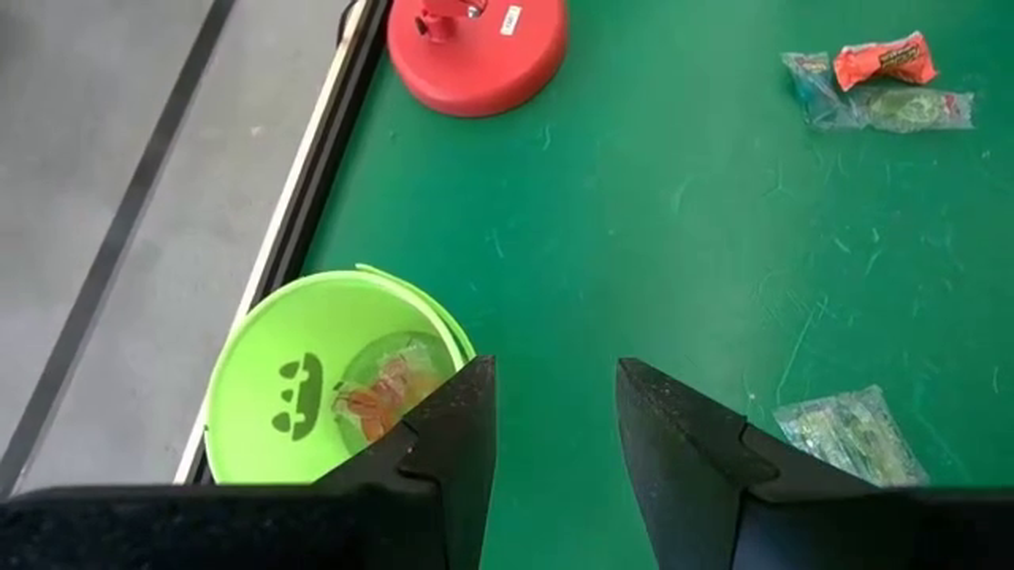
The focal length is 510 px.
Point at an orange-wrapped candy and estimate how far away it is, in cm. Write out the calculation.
Pixel: (899, 57)
Opposite edges: (837, 75), (930, 55)
Apparent size = sqrt((930 - 837)**2 + (75 - 55)**2) = 95 px
Actual size ~ 6.9 cm
Depth = focal length * actual size / apparent size = 510 * 6.9 / 95 = 37.0 cm
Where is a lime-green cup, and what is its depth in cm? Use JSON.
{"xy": [273, 437], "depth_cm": 31.5}
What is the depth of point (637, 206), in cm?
38.3
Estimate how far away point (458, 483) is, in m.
0.07
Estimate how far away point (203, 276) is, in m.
1.36
